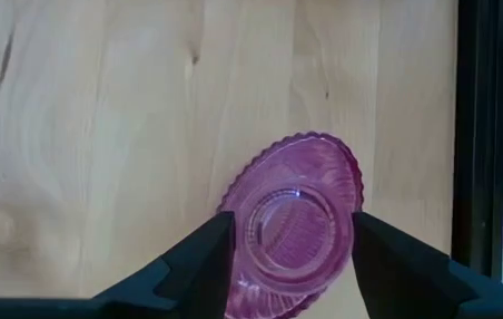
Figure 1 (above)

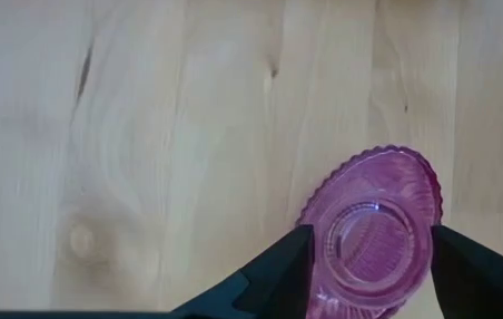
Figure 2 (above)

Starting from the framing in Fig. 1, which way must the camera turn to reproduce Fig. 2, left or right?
Left.
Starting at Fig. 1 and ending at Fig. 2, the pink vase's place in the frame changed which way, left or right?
Right.
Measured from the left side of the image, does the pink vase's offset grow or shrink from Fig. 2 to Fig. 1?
Shrink.
